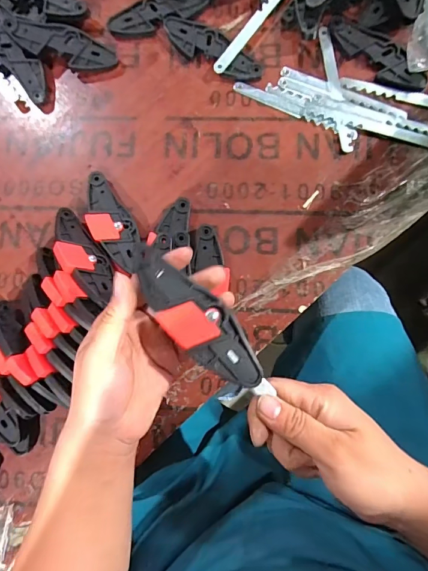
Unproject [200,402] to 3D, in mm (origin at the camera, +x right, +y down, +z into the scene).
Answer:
(-15, 129, 422)

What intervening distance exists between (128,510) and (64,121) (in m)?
0.420

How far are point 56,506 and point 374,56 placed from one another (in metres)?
0.533

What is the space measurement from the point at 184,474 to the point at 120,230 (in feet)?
0.924

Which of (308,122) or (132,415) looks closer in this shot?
(132,415)

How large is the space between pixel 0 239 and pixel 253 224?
0.297 meters

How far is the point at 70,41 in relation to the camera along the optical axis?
1.446ft

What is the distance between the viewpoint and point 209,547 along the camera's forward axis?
366 millimetres

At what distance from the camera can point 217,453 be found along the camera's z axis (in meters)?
0.460

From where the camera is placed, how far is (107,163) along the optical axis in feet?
1.475

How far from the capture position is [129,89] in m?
0.452

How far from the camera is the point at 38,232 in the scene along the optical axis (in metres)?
0.451

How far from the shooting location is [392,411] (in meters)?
0.400

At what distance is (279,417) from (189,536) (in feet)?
0.728

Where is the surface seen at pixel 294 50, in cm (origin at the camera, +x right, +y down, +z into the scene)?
(9.4, -27.4, 44.6)

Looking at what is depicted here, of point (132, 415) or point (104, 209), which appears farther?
point (104, 209)

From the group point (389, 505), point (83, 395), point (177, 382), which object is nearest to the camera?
point (389, 505)

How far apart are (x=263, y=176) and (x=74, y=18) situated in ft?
0.950

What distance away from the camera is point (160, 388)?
0.305 m

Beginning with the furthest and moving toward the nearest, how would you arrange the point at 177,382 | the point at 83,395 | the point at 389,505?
the point at 177,382
the point at 83,395
the point at 389,505

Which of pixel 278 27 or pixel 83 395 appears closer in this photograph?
pixel 83 395

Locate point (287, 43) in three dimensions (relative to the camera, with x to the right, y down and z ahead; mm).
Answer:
(86, -284, 447)

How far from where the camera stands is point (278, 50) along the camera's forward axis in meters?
0.447
